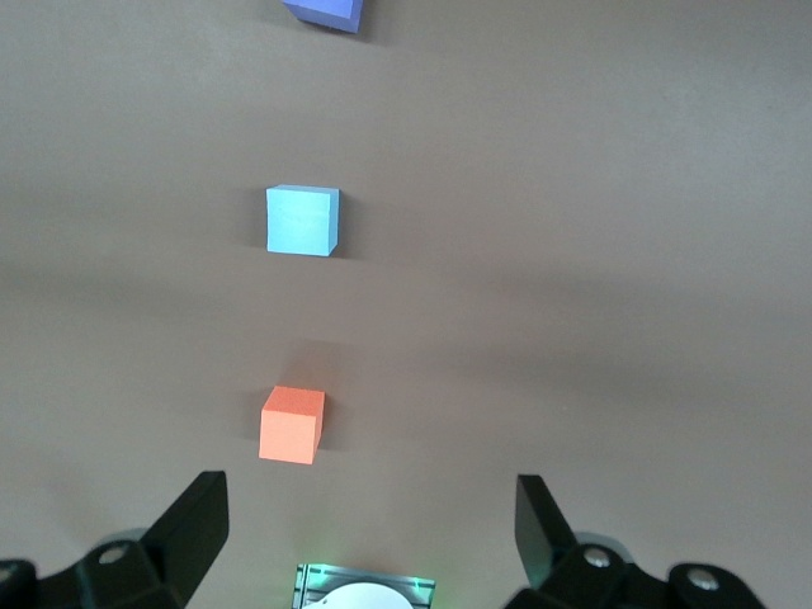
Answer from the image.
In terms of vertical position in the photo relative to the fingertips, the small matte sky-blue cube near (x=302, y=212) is further up.
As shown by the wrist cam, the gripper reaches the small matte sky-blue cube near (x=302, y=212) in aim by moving up.
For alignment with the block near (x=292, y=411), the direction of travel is left.
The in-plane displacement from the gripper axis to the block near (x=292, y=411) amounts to 115 mm left and 100 mm down.
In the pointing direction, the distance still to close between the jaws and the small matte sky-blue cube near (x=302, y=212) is 320 mm.
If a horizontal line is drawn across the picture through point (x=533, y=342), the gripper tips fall below it.
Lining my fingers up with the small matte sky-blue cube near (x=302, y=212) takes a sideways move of 88 mm left.
